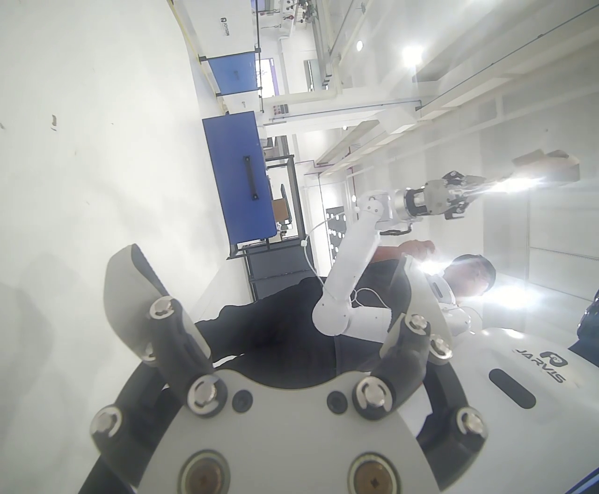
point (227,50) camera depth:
3650 millimeters.
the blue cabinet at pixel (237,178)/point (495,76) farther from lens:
Point (495,76).
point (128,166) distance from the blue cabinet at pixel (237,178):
485 millimeters.
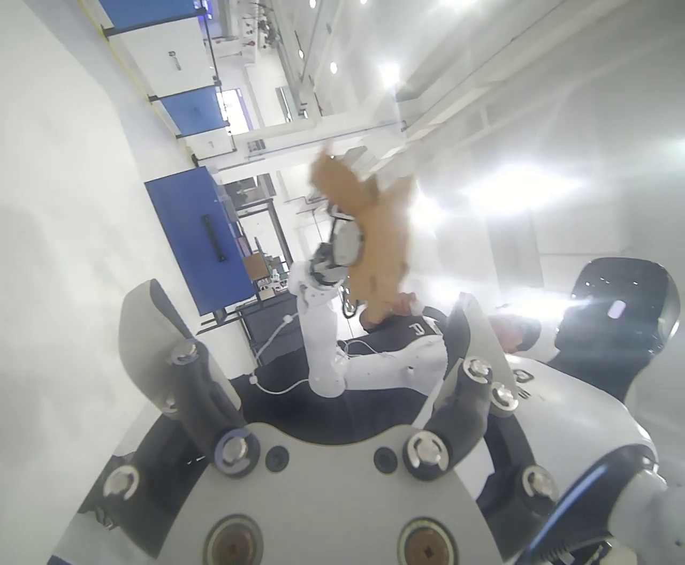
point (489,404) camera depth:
75 millimeters.
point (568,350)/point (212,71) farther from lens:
Point (212,71).
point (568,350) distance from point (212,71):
4903 millimeters.
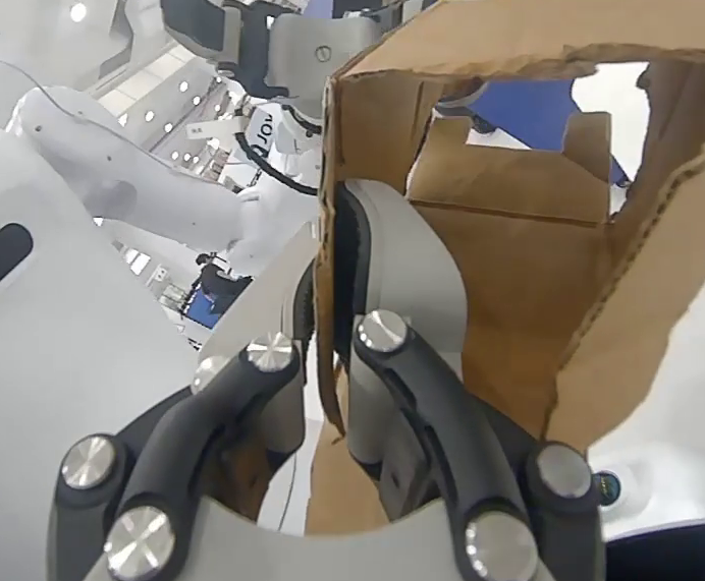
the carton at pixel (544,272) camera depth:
166 millimeters.
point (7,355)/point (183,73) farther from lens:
Point (183,73).
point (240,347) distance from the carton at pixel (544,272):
111 millimeters.
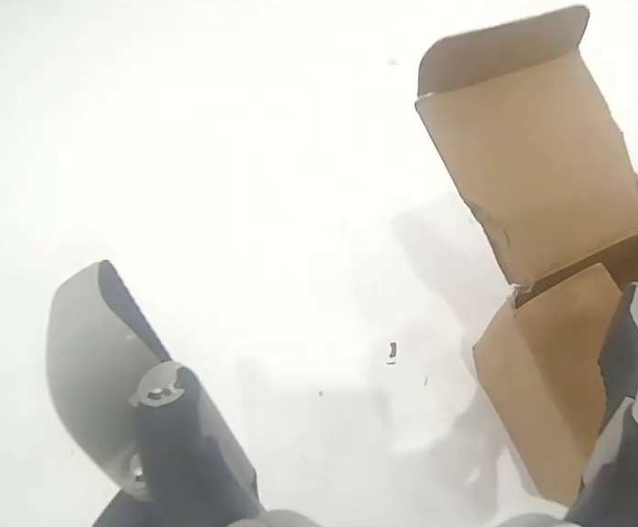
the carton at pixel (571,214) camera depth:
147 millimeters.
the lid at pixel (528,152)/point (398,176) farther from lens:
Point (398,176).
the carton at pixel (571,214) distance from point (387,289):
119 millimeters.
